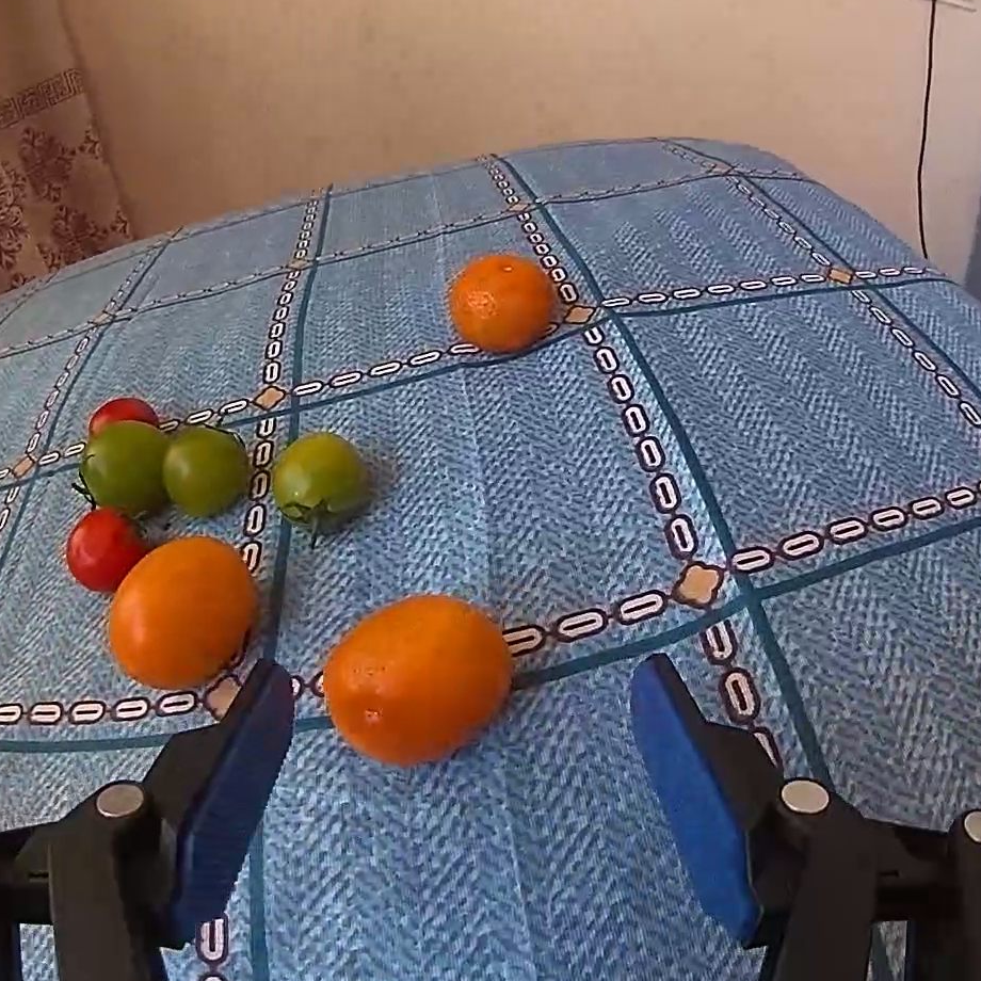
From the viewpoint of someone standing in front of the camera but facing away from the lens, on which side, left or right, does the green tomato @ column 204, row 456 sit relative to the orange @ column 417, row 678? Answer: Left
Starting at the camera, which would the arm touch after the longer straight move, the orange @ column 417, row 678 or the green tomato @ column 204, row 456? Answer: The green tomato
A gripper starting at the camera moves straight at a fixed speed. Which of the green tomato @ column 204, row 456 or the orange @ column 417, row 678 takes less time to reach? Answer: The orange
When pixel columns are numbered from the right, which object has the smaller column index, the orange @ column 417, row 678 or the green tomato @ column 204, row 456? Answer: The orange
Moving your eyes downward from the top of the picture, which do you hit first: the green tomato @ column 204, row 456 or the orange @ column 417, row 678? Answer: The green tomato
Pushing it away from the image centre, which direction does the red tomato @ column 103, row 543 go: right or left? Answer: Left
